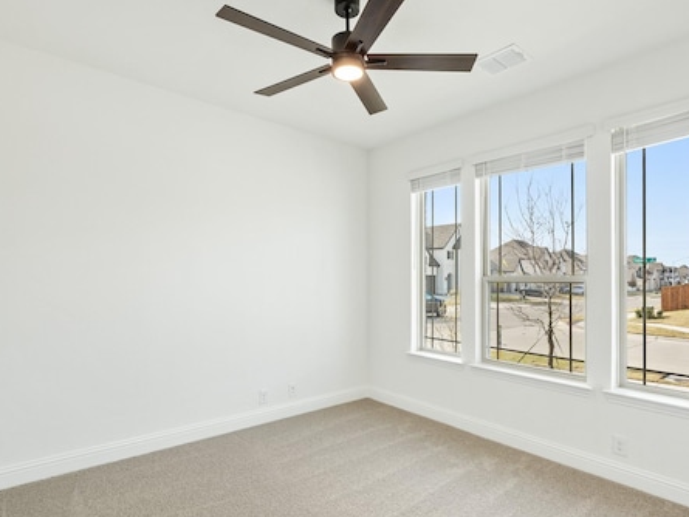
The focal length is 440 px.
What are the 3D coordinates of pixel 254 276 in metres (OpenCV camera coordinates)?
(-0.80, 0.17, 4.02)

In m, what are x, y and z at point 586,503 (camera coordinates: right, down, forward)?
(1.44, 1.46, 2.50)

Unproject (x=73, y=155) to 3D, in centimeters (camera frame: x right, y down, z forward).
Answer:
(-184, -69, 312)

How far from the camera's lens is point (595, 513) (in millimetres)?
2396

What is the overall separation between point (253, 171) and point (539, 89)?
2.45 meters

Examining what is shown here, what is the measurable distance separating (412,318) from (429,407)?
886mm

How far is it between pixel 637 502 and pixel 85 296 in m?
3.80

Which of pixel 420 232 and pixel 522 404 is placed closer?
pixel 522 404

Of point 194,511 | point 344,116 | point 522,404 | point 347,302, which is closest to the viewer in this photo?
point 194,511

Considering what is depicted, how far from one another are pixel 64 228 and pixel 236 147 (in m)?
1.50

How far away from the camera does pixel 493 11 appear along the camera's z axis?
8.03 feet

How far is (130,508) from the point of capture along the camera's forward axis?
2.55m

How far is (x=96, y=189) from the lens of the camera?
3.20 m

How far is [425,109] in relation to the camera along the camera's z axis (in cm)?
378

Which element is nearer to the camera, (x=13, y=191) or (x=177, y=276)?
(x=13, y=191)

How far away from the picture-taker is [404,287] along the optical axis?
177 inches

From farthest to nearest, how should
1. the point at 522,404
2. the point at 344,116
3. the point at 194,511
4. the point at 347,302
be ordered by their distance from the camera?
the point at 347,302 > the point at 344,116 > the point at 522,404 > the point at 194,511

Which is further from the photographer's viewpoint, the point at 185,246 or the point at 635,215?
the point at 185,246

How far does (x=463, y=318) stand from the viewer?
12.7 ft

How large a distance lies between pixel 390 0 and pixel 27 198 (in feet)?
8.47

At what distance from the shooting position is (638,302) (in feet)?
9.47

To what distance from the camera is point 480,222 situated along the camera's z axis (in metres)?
3.88

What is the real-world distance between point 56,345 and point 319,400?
233 centimetres
